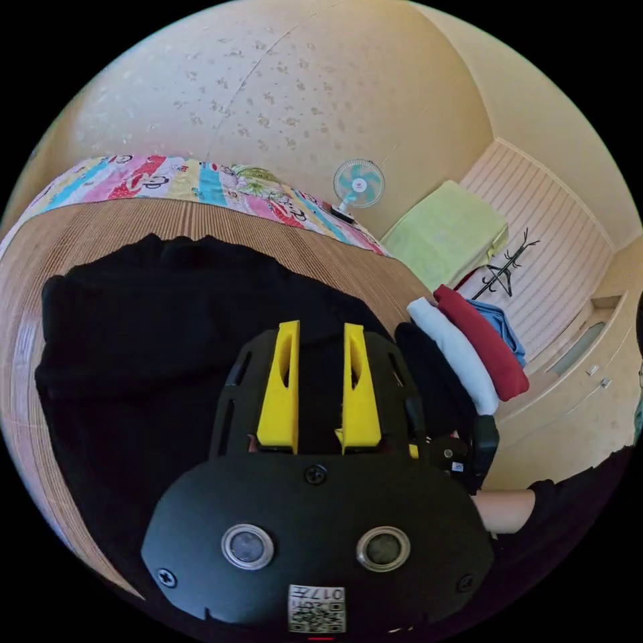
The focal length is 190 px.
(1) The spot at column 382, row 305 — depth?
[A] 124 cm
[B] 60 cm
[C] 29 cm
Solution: [B]
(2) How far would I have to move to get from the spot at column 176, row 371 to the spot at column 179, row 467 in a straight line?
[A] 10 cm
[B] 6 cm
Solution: [A]
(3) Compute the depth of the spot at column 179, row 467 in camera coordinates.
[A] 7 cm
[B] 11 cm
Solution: [B]
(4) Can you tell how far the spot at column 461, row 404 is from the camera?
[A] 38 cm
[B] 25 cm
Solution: [A]
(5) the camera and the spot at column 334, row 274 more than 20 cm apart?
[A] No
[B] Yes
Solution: [B]
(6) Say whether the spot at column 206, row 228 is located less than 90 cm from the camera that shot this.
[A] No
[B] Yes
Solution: [B]
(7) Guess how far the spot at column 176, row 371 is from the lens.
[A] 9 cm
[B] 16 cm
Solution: [B]
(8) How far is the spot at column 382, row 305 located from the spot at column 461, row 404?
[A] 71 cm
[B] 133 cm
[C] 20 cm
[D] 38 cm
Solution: [D]
